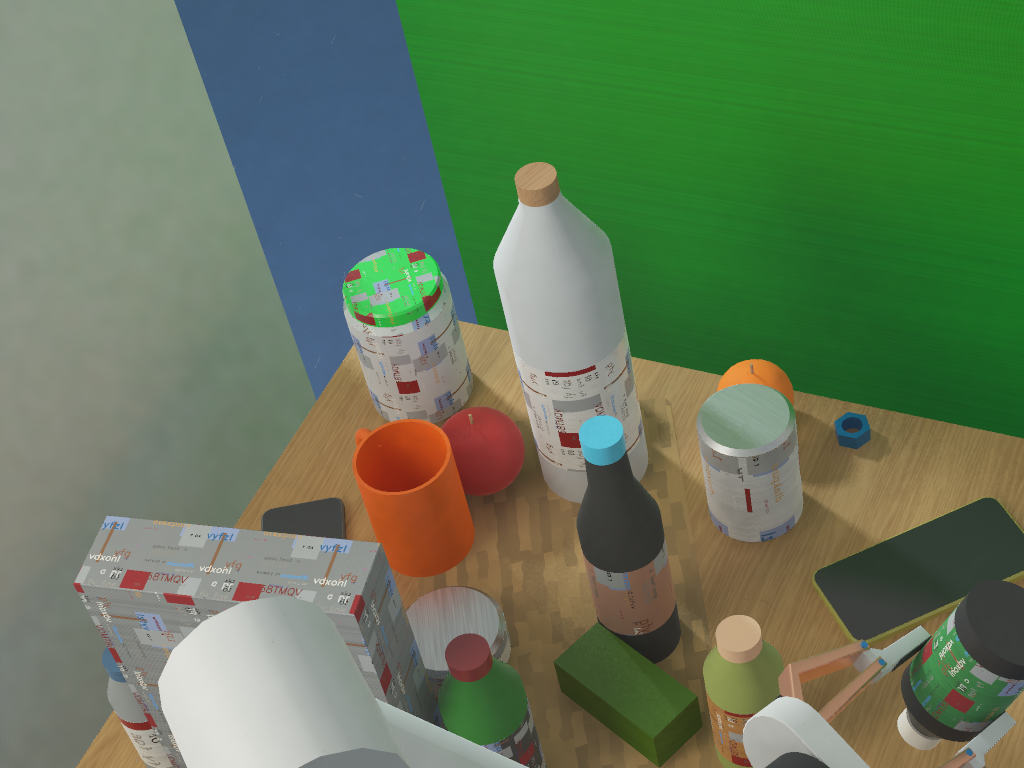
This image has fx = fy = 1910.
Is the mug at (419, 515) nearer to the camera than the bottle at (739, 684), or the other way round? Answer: the bottle
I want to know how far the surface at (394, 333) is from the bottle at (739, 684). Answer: 44 cm
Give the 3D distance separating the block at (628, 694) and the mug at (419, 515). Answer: 22 cm
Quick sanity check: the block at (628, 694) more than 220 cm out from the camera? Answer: no
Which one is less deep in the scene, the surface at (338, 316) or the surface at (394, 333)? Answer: the surface at (394, 333)
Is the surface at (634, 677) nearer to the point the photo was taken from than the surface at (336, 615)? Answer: no
